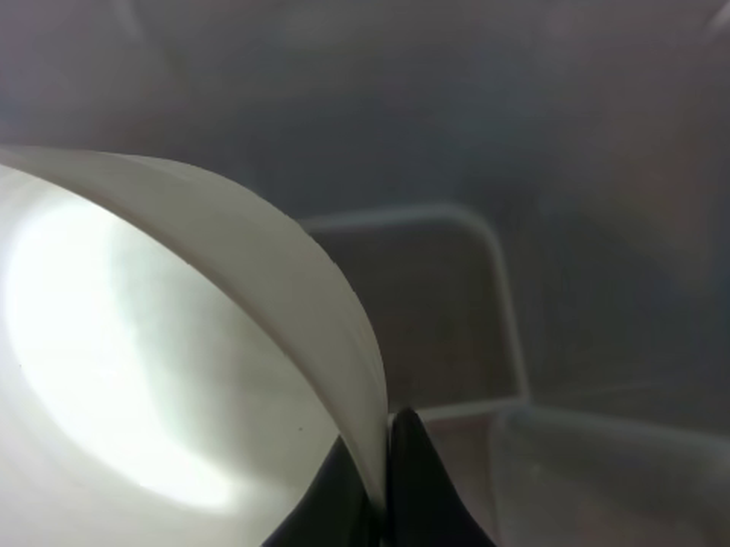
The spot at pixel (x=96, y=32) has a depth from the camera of 205 mm.
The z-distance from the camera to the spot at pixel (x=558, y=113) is 195 mm.
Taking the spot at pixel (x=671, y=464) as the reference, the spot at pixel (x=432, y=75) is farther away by 41 mm.
